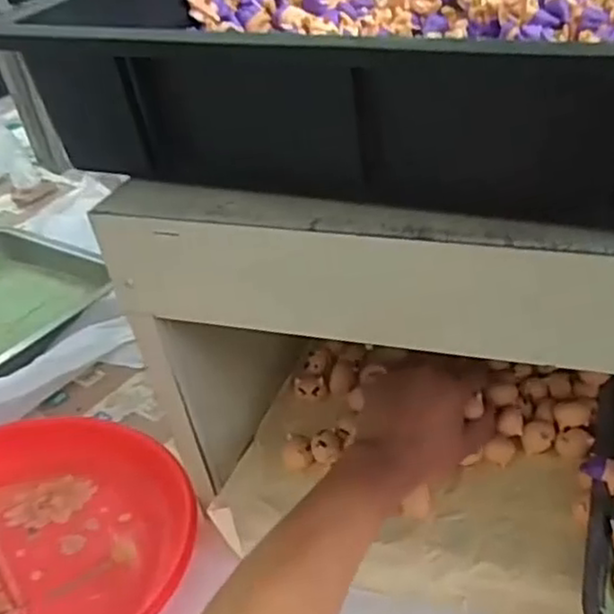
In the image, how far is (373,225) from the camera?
0.36 m

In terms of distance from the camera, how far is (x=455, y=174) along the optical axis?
0.35 m

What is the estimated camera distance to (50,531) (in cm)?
56.3

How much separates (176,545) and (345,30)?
410 mm

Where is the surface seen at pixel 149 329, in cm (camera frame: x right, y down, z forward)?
(-9.8, 1.5, 45.7)

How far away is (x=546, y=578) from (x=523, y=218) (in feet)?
0.90

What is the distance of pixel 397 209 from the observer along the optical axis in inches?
14.66

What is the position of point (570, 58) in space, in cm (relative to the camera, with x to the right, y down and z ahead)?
(10.9, -10.2, 28.0)

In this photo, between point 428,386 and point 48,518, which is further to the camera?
point 48,518

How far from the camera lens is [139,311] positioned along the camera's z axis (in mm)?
449

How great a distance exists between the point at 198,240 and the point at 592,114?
21.9cm

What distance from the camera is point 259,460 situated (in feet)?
1.94

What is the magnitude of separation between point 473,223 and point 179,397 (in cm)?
24.7

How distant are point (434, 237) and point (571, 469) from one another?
290 mm

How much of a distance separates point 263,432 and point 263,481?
49 millimetres

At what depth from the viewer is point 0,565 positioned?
1.770 ft

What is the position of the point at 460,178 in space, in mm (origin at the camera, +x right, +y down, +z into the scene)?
(79, -65, 349)

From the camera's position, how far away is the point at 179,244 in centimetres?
40.9

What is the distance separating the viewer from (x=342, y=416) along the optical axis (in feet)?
1.98
